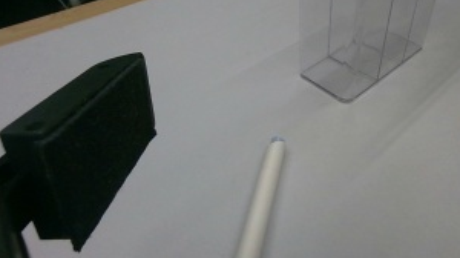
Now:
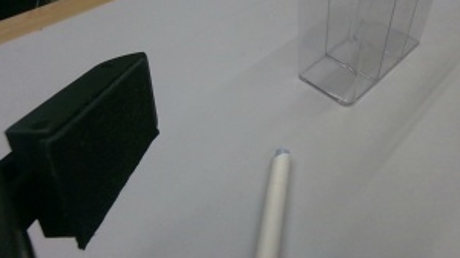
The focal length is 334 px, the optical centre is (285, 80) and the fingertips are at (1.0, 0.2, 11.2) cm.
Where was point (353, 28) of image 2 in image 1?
[355, 32]
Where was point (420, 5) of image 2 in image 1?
[420, 8]
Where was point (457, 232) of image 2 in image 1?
[451, 228]
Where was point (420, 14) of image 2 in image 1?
[421, 17]
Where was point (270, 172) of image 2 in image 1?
[263, 161]
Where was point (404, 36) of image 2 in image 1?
[405, 40]
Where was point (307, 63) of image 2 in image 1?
[309, 62]
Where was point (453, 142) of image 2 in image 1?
[452, 141]
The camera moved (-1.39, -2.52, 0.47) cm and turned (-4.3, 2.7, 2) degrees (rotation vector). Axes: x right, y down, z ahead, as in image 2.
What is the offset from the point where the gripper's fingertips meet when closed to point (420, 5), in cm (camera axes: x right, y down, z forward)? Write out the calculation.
In image 1: (420, 8)
Lens distortion: small
Corrected for the turn = (420, 8) rotated by (4.3, -2.7, -2) degrees = (401, -22)
Parallax in y = -22 - 5 = -27 px
Pixels from centre = -22 - 80 = -102 px
Depth = (focal length × move down - pixels from centre × move ahead) / parallax = (334 × (-2.52) - (-102) × 0.47) / (-27) = (-841.68 - (-47.94)) / (-27) = -793.74 / (-27) = 29.4 cm
Right of the camera = (x - centre x) × depth / focal length = (420 - 285) × 29.4 / 334 = 11.9 cm
Down from the camera = (y - centre y) × depth / focal length = (5 - 80) × 29.4 / 334 = -6.6 cm
From the fingertips = (right, down, depth) - fingertips = (11.9, -6.6, 29.4) - (1.0, 0.2, 11.2) = (10.9, -6.8, 18.2) cm
Between the fingers? no
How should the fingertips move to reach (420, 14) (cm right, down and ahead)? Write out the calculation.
In image 1: (421, 17)
Lens distortion: small
Corrected for the turn = (421, 17) rotated by (4.3, -2.7, -2) degrees = (402, -12)
Parallax in y = -12 - 14 = -26 px
Pixels from centre = -12 - 80 = -92 px
Depth = (focal length × move down - pixels from centre × move ahead) / parallax = (334 × (-2.52) - (-92) × 0.47) / (-26) = (-841.68 - (-43.24)) / (-26) = -798.44 / (-26) = 30.7 cm
Right of the camera = (x - centre x) × depth / focal length = (420 - 285) × 30.7 / 334 = 12.4 cm
Down from the camera = (y - centre y) × depth / focal length = (14 - 80) × 30.7 / 334 = -6.1 cm
From the fingertips = (right, down, depth) - fingertips = (12.4, -6.1, 30.7) - (1.0, 0.2, 11.2) = (11.4, -6.3, 19.5) cm
Between the fingers? no
